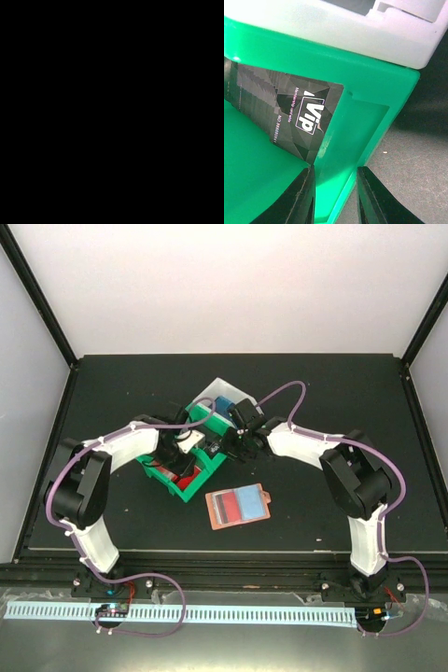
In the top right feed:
> Range to the green bin near (365, 121) in metres?
0.079
> distance from camera to the spot at pixel (376, 179) in metres?
0.074
> Depth of the spot at pixel (439, 207) from the viewer in metres?
0.109
> Guess how far the spot at pixel (404, 114) is from the lens. In metres, please.
0.105
